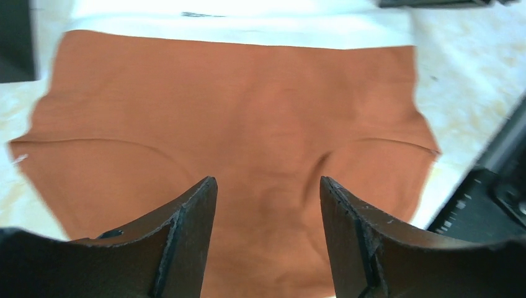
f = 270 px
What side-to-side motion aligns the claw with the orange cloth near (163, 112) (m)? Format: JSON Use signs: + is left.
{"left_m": 0.085}

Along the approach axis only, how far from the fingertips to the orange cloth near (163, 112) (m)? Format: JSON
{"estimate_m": 0.082}

